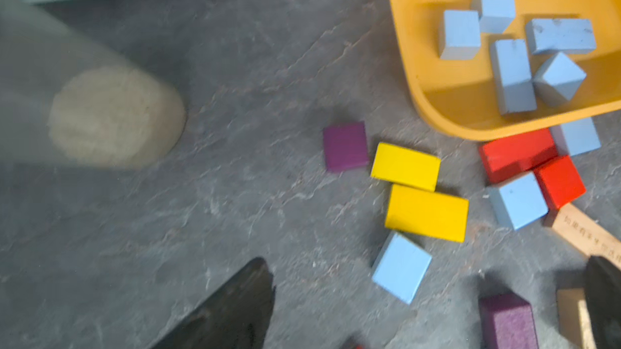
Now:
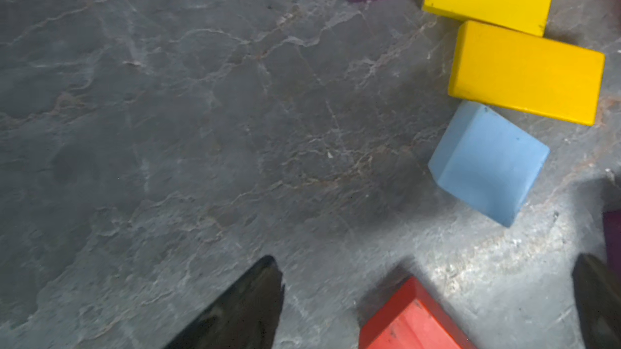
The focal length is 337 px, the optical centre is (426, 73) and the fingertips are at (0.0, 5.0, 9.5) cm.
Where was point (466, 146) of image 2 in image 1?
[387, 257]
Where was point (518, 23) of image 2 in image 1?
[421, 183]
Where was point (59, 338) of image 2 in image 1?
out of view
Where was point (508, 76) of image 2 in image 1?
[415, 214]
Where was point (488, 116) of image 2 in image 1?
[399, 239]
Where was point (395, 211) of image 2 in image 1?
[350, 300]
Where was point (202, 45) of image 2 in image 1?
[249, 200]
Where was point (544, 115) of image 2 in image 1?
[438, 237]
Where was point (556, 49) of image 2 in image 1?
[441, 198]
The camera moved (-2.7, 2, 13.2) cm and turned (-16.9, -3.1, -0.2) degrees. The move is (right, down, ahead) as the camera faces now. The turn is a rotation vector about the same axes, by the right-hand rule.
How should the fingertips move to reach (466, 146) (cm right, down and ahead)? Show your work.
In image 1: (387, 257)
Lens distortion: small
With the camera's turn undone = (387, 257) rotated by (16.9, 3.1, 0.2) degrees = (408, 142)
Disparity in x = 408 - 466 = -58 px
Pixels from centre = 408 - 426 = -18 px
Depth = (focal length * move right - pixels from centre * move ahead) / disparity = (337 * (-2.7) - (-18) * 13.2) / (-58) = (-909.9 - (-237.6)) / (-58) = -672.3 / (-58) = 11.6 cm
Right of the camera: about 1.4 cm
Down from the camera: about 2.3 cm
Offset = (right, down, depth) - fingertips = (1.4, 2.3, 11.6) - (0.0, 5.0, 9.5) = (1.4, -2.7, 2.1) cm
Between the fingers? no
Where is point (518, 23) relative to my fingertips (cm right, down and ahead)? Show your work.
In image 1: (421, 183)
Lens distortion: small
With the camera's turn undone = (421, 183) rotated by (16.9, 3.1, 0.2) degrees = (439, 80)
Disparity in x = 439 - 518 = -79 px
Pixels from centre = 439 - 426 = 13 px
Depth = (focal length * move right - pixels from centre * move ahead) / disparity = (337 * (-2.7) - 13 * 13.2) / (-79) = (-909.9 - 171.6) / (-79) = -1081.5 / (-79) = 13.7 cm
Right of the camera = (x - centre x) * depth / focal length = (518 - 426) * 13.7 / 337 = 3.7 cm
Down from the camera = (y - centre y) * depth / focal length = (23 - 73) * 13.7 / 337 = -2.0 cm
Offset = (right, down, depth) - fingertips = (3.7, -2.0, 13.7) - (0.0, 5.0, 9.5) = (3.7, -7.0, 4.2) cm
Between the fingers? no
